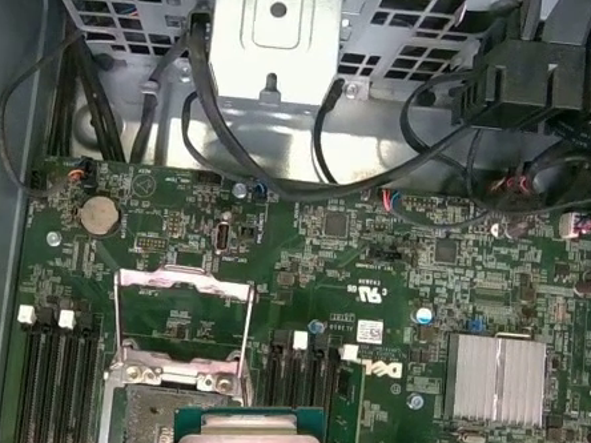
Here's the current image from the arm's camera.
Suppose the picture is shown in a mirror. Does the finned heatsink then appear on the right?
no
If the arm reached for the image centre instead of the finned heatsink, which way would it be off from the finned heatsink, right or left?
left
